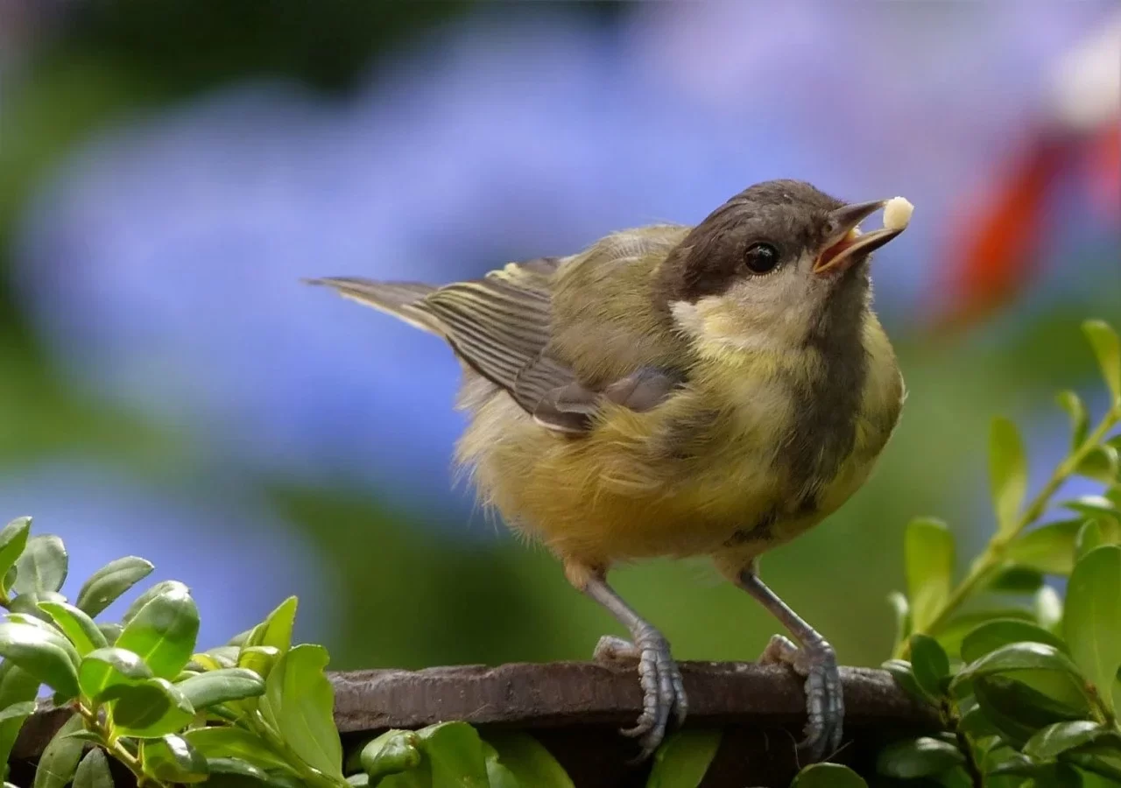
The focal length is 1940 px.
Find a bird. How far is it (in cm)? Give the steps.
Position in the image: (679, 408)
Endpoints: (611, 233), (817, 758)
Apparent size = √((817 − 611)² + (758 − 233)²) = 564 px
Actual size ≈ 10.2 cm
Distance = focal length × actual size / apparent size = 1940 × 10.2 / 564 = 35.1 cm
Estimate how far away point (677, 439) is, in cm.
33.9
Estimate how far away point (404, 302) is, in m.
0.447
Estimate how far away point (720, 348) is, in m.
0.355
